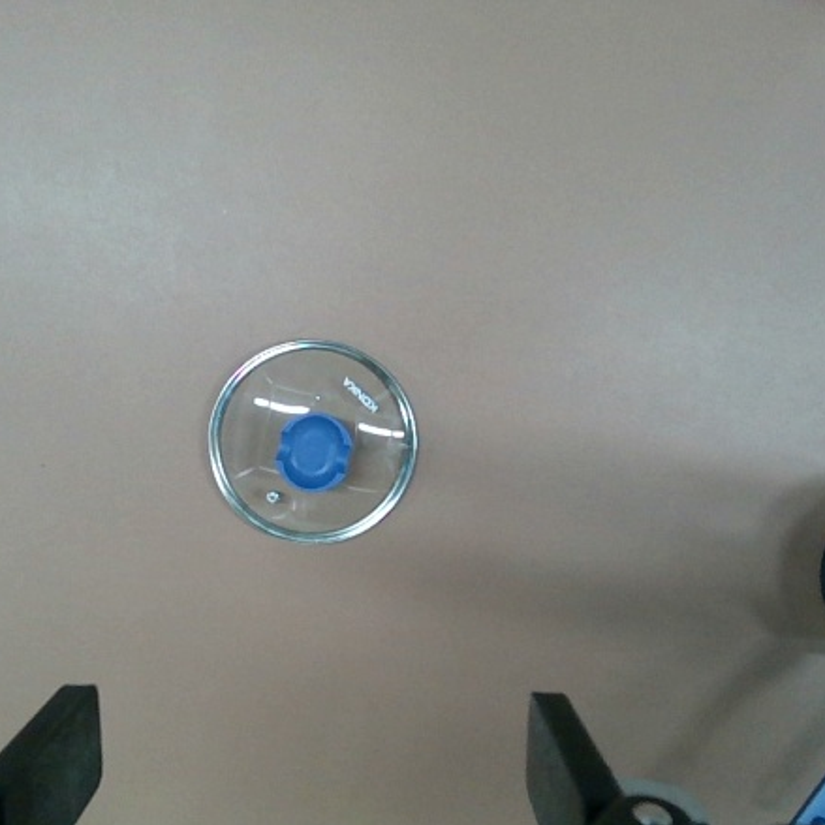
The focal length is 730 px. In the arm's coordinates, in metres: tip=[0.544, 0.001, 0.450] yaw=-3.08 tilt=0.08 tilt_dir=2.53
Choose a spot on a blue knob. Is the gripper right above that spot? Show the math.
Blue knob: pixel (314, 442)
Where the gripper would land: (315, 469)
Gap right in the image ≈ 0.000 m
Gap up in the image ≈ 0.021 m
Image right, in the arm's axes = (cos(yaw), sin(yaw)) = (cos(-3.08), sin(-3.08)) = (-0.998, -0.062)
Image up, in the arm's axes = (-sin(yaw), cos(yaw)) = (0.062, -0.998)
Move = gap right · image right + gap up · image up = 0.000 · (-0.998, -0.062) + 0.021 · (0.062, -0.998) = (0.001, -0.021) m
Target = tip + move = (0.544, 0.001) + (0.001, -0.021) = (0.545, -0.020) m
Distance to move = √(0.001² + (-0.021)²) = 0.021 m
Lined up (within 0.02 m)? 0.021 ≥ 0.02, so no
